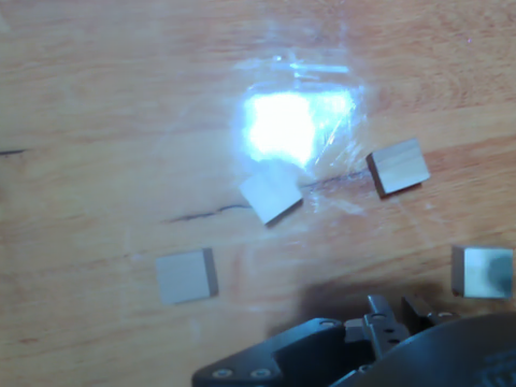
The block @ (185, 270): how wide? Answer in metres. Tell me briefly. Around 0.035 m across.
